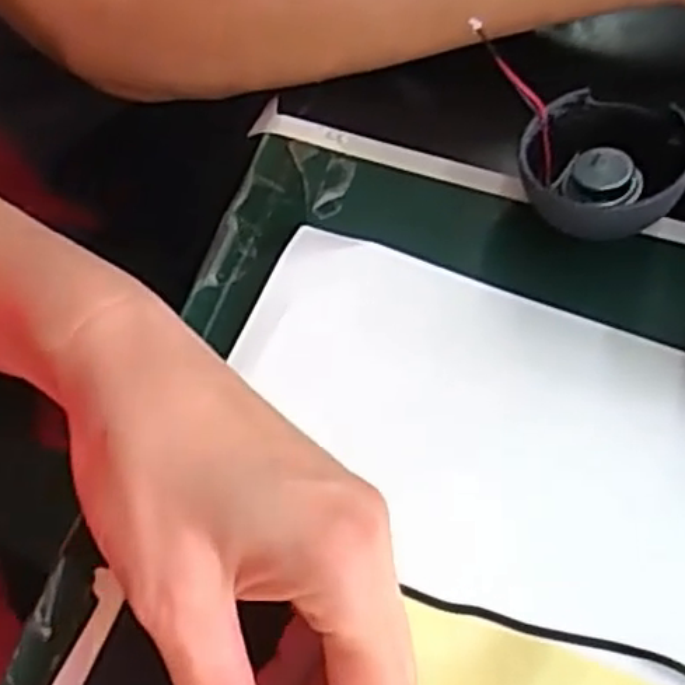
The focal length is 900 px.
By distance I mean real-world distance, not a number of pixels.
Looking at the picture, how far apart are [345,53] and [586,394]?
16.8 cm

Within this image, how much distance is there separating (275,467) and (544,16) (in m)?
0.247

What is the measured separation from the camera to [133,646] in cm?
27.8

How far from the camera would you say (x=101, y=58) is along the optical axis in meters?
0.371

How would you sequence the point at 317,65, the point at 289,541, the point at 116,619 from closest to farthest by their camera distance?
the point at 289,541, the point at 116,619, the point at 317,65

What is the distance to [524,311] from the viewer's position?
348mm

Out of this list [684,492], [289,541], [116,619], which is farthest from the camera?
[684,492]

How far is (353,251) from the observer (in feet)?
1.172

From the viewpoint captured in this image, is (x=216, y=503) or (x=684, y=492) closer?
(x=216, y=503)

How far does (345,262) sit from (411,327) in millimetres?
37

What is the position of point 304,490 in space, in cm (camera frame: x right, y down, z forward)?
(-1.0, 3.7, 22.7)

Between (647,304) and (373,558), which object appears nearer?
(373,558)

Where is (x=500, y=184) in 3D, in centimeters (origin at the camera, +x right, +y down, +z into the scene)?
(6.5, -6.6, 38.1)

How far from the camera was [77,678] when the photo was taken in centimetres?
27.3

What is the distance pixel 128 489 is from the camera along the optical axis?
22.4 cm

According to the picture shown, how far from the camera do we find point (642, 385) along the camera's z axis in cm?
33.7

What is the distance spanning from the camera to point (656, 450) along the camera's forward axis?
327 mm

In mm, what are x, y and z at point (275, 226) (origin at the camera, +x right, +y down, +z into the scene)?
(-27, -47, 367)

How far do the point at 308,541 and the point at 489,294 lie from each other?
0.159 metres

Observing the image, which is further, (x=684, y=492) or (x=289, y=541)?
(x=684, y=492)

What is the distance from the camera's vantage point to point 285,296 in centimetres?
34.6

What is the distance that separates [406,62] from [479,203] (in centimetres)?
7.3

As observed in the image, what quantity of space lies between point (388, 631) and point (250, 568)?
39mm
